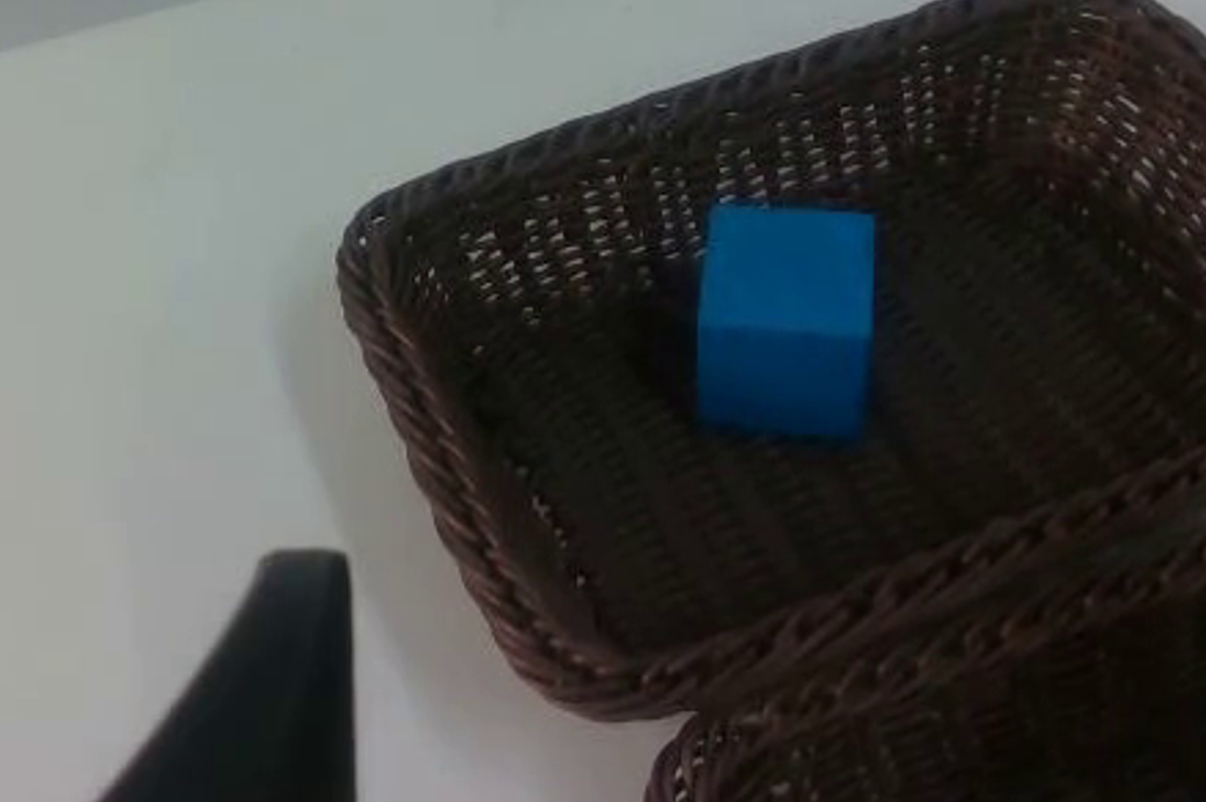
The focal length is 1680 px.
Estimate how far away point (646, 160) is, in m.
0.550
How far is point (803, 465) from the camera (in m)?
0.518
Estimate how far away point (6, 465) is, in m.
0.566
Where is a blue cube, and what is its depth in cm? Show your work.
Position in the image: (784, 319)
Edges: (778, 431), (792, 209)
Apparent span = sqrt((792 - 778)**2 + (431 - 209)**2) = 222 px
Real span ~ 6.8 cm
Depth = focal length * real span / apparent span = 1680 * 6.8 / 222 = 51.5 cm
